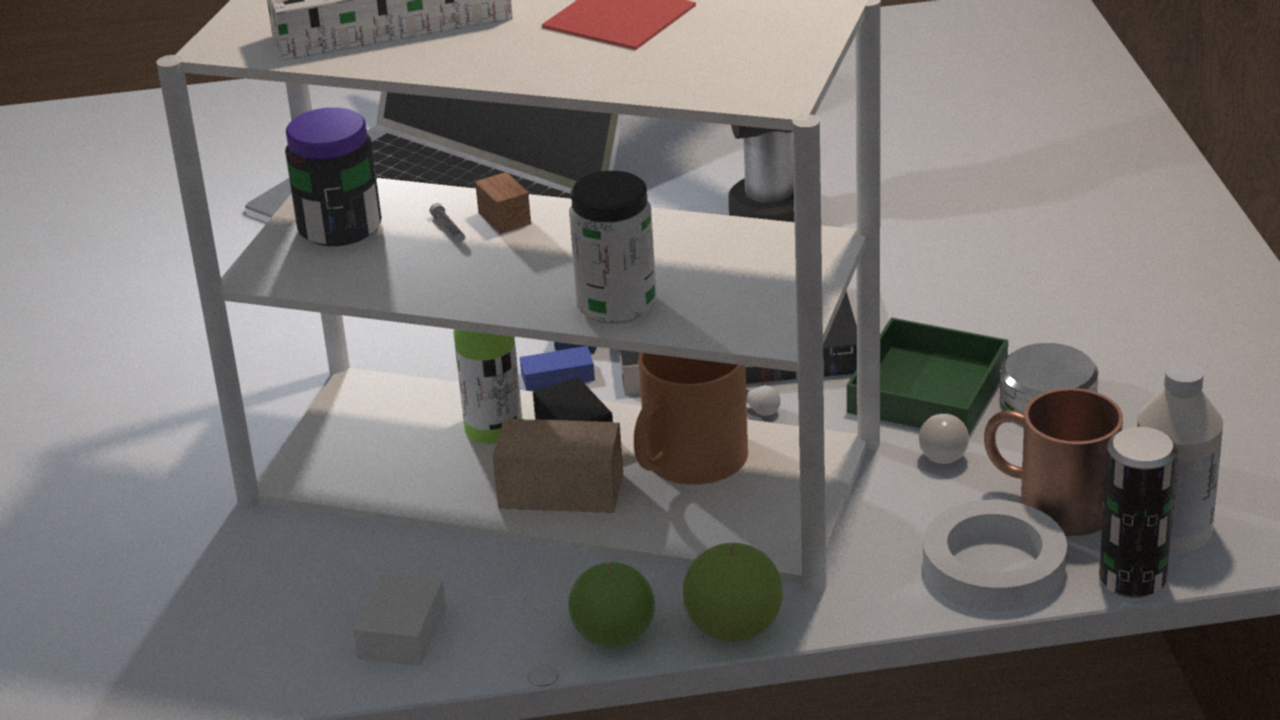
(1) Need depth of the bulb at [763, 400] from the camera. Use m.
Solution: Depth: 2.11 meters.
(2) Estimate the distance between the camera and the bolt at [446, 221]. Use m.
Solution: I'd estimate 1.99 meters.
(3) Can you tell how far the bottle at [1195, 451] is from the camera? Use m.
Solution: Its depth is about 1.88 meters.
